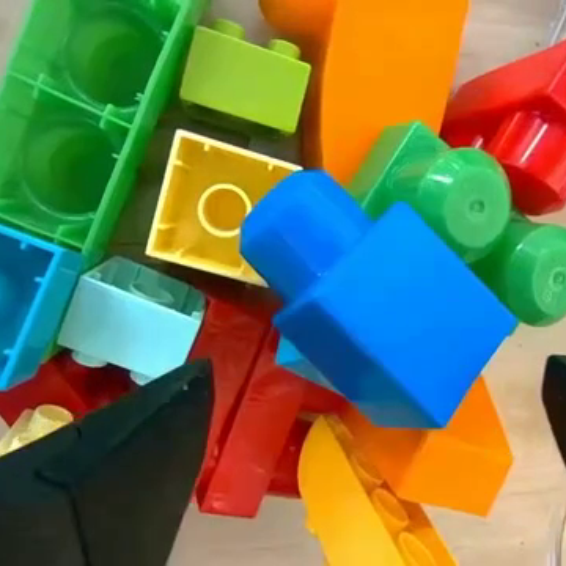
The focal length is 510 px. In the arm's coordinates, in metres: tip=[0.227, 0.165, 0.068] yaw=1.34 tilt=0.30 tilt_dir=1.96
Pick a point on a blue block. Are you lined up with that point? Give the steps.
Blue block: at (379, 307)
Going straight down, the gripper lands at: (384, 376)
Error right in the picture ≈ -0.004 m
Error up in the picture ≈ 0.017 m
Picture right, in the arm's axes = (cos(yaw), sin(yaw)) = (cos(1.34), sin(1.34)) = (0.229, 0.973)
Picture up, in the arm's axes = (-sin(yaw), cos(yaw)) = (-0.973, 0.229)
Move = error right × picture right + error up × picture up = -0.004 × (0.229, 0.973) + 0.017 × (-0.973, 0.229) = (-0.017, 0.000) m
Goal = tip + move = (0.227, 0.165) + (-0.017, 0.000) = (0.210, 0.165) m
Length of the move = √((-0.017)² + 0.000²) = 0.017 m
Lined up (within 0.02 m)? 0.017 < 0.02, so yes
